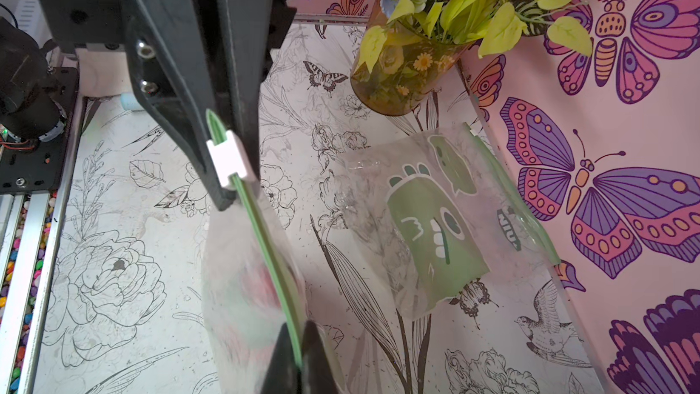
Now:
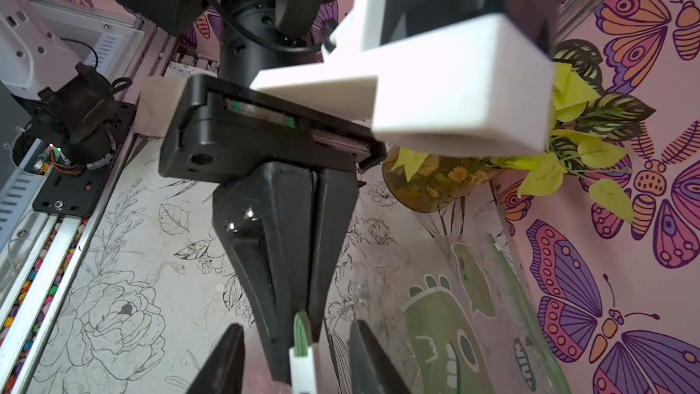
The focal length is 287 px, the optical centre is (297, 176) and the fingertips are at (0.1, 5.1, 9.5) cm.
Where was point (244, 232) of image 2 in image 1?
[163, 90]
